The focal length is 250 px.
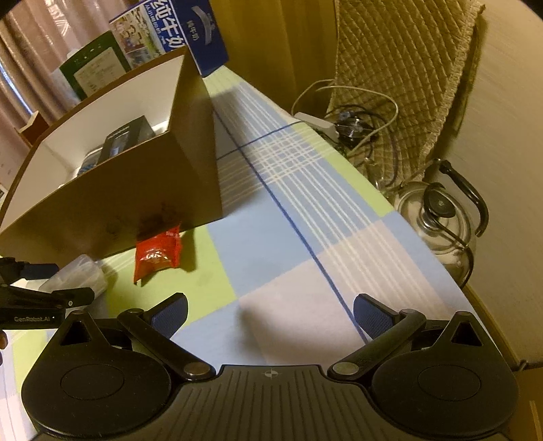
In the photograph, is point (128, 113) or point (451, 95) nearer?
point (128, 113)

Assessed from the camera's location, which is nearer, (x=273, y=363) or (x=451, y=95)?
(x=273, y=363)

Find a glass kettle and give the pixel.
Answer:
(441, 217)

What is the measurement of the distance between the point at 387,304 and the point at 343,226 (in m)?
0.08

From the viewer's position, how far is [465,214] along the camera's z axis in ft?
1.17

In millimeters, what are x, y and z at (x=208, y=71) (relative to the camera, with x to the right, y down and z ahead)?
(-133, -345, 445)

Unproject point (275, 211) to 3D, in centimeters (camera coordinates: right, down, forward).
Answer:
(0.4, -2.3, 24.9)

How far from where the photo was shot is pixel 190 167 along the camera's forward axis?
191 mm

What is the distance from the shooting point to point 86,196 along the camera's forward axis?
0.591 feet

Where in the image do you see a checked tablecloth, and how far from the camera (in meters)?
(298, 217), 0.241 meters

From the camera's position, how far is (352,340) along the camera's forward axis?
6.89 inches

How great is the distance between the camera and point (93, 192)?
0.18 meters

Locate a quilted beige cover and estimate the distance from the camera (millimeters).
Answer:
(400, 67), 470 millimeters

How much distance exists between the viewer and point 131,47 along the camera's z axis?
0.43m

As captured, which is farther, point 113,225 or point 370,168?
point 370,168

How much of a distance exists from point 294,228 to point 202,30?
453 millimetres

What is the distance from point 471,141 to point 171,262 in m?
0.72

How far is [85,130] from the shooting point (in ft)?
1.10

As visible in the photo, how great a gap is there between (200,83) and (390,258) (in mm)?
338

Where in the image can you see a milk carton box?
(190, 30)

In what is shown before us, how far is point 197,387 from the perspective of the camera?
4.9cm
